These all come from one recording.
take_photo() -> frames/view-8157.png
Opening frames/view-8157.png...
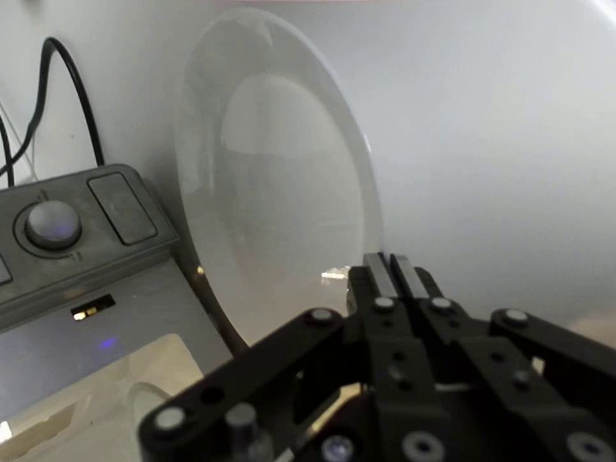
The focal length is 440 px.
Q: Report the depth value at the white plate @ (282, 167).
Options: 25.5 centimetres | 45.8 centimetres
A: 25.5 centimetres
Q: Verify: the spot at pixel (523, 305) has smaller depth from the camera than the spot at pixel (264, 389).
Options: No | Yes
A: No
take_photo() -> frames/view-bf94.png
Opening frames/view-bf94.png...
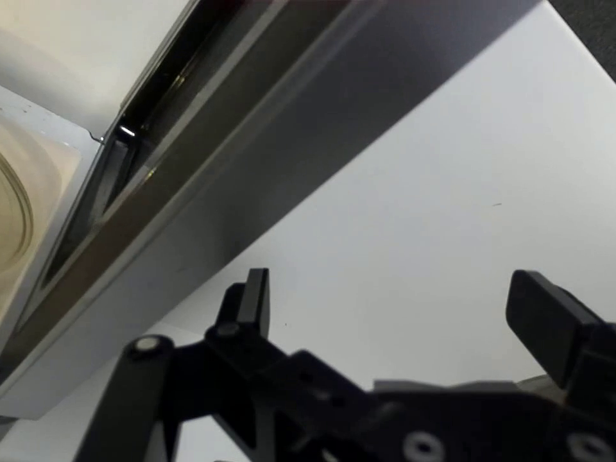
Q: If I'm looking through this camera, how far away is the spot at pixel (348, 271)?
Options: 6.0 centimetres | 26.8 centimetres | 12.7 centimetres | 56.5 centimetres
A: 56.5 centimetres
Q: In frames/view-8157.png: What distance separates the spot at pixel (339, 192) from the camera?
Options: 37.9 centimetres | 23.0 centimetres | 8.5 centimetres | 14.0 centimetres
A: 23.0 centimetres
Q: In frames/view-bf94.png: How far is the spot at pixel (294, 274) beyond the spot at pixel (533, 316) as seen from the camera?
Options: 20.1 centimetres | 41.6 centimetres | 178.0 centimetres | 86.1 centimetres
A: 41.6 centimetres
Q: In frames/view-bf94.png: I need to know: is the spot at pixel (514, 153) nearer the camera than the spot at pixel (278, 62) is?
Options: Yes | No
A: No
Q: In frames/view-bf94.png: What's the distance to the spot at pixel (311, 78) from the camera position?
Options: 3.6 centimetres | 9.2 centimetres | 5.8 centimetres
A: 9.2 centimetres
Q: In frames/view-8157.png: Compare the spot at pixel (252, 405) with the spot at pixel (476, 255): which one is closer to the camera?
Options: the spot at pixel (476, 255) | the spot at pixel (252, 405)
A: the spot at pixel (252, 405)
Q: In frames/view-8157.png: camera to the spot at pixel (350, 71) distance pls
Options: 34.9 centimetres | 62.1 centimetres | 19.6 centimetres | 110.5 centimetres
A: 19.6 centimetres
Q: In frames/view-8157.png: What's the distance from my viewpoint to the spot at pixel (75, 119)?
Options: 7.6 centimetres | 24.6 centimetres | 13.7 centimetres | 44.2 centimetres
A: 44.2 centimetres
